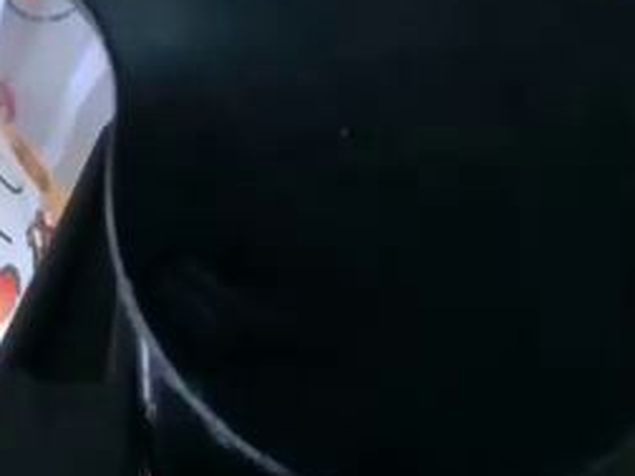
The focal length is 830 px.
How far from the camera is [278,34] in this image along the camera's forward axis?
0.199 feet

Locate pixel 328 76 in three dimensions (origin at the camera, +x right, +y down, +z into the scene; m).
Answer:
(0.001, -0.012, 0.060)

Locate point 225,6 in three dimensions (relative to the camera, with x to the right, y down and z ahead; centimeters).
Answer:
(-0.7, -1.8, 6.2)

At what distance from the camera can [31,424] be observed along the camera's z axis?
0.075 metres

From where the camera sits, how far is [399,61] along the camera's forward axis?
0.060 metres

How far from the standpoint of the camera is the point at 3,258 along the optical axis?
0.189 meters

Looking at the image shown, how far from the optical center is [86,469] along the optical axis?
72 mm

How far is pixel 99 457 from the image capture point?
7.3 centimetres

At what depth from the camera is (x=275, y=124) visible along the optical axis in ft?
0.193

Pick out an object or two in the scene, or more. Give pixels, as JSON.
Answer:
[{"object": "scanner", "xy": [422, 227]}]

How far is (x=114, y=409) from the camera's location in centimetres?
7.7
